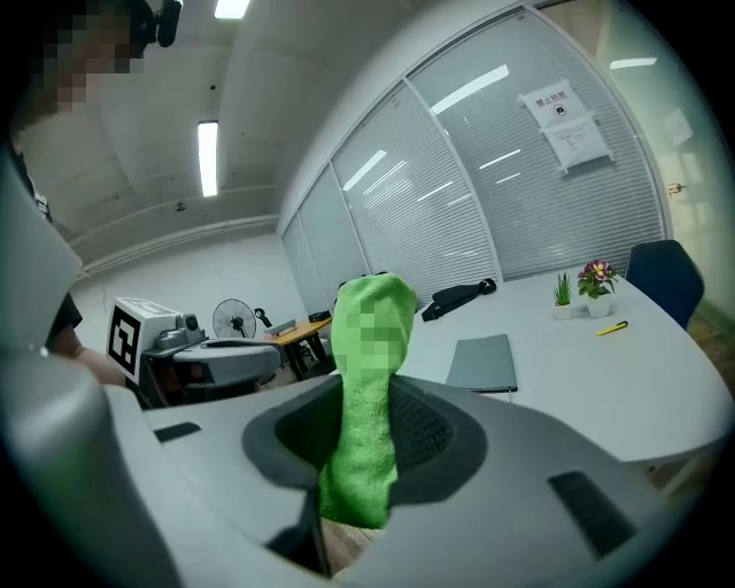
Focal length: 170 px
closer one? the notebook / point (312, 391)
point (312, 391)
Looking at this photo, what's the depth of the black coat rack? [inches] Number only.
Not in frame.
